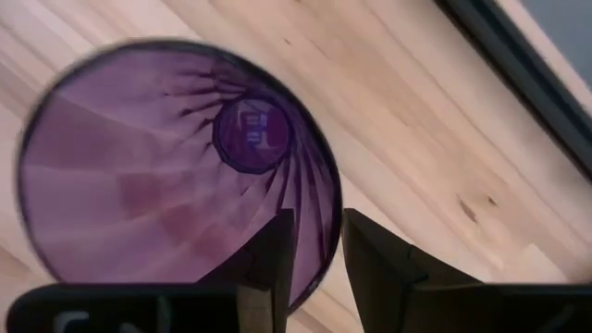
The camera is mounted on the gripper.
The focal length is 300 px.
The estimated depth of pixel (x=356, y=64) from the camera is 23 centimeters.
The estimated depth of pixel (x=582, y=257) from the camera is 27 centimeters.
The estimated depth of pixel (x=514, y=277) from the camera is 27 centimeters.
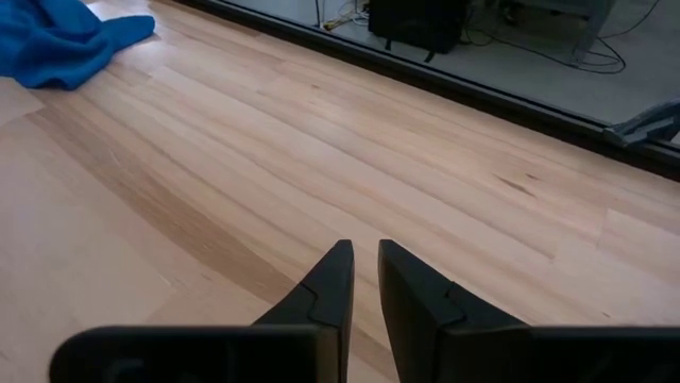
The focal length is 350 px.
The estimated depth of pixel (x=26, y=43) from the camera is 35 centimeters.
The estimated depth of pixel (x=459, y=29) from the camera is 240 centimeters.
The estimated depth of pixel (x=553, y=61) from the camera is 232 centimeters.
